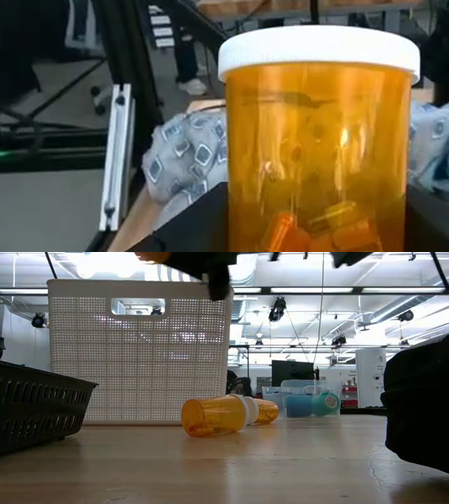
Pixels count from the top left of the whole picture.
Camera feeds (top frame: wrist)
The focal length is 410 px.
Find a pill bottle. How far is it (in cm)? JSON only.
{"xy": [318, 193], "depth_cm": 8.1}
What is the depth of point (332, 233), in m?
0.081
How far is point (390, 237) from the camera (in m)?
0.084
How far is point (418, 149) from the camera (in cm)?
35.3
